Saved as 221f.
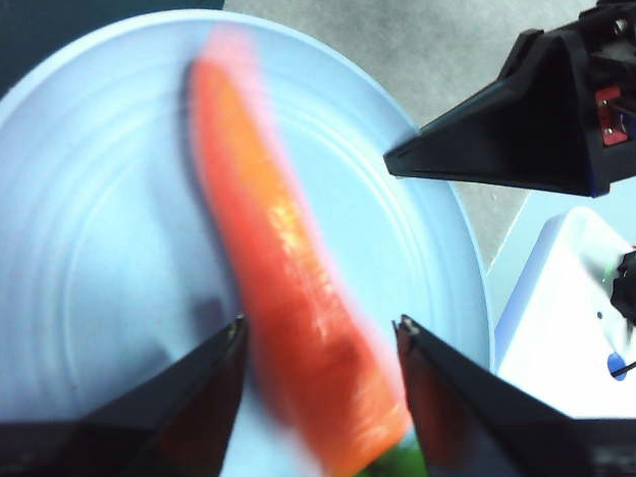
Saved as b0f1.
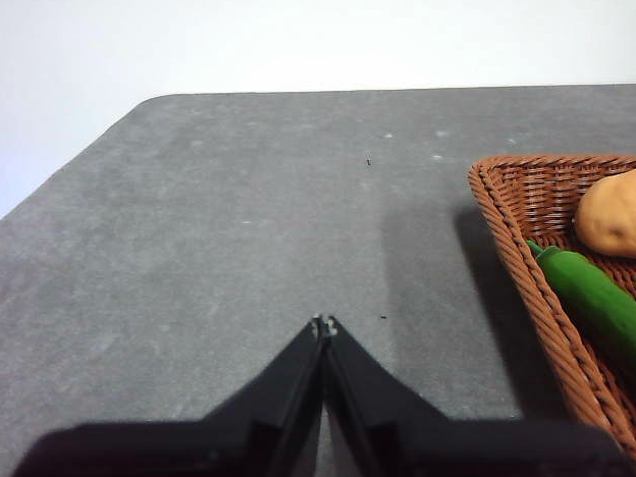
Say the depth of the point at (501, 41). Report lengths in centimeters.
70.7

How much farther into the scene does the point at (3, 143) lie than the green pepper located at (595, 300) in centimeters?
51.5

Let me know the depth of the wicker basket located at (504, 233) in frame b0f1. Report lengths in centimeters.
27.1

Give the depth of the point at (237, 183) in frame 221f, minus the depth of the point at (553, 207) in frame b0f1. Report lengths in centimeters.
-19.4

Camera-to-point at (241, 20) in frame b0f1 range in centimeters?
69.8

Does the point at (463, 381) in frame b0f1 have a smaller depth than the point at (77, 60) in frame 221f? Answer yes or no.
No.

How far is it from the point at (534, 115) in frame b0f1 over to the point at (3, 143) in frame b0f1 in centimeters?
82.0

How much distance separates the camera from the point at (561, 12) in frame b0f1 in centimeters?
68.1

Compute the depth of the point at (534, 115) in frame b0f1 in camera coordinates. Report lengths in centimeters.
61.9

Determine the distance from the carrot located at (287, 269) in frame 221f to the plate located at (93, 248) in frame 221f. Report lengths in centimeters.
6.6

